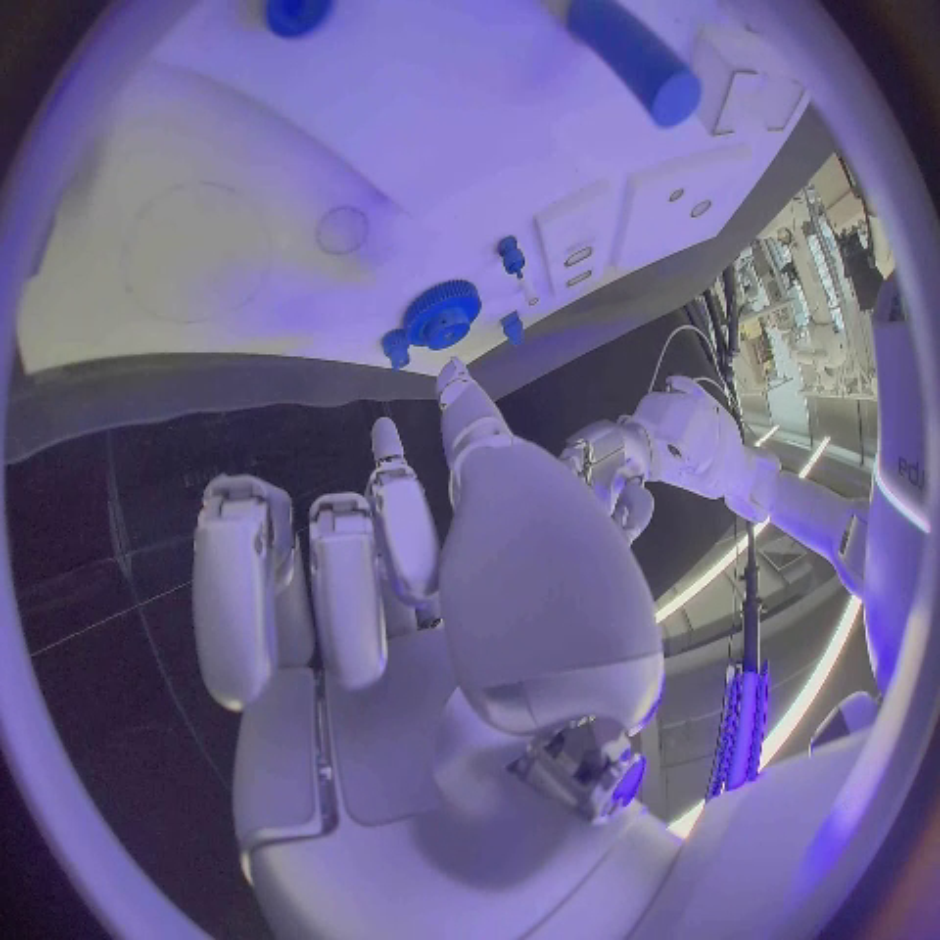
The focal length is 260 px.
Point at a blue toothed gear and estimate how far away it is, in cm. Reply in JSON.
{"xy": [445, 312], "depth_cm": 16.9}
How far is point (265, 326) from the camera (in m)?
0.114
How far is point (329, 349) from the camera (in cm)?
17.2
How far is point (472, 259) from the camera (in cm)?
14.9
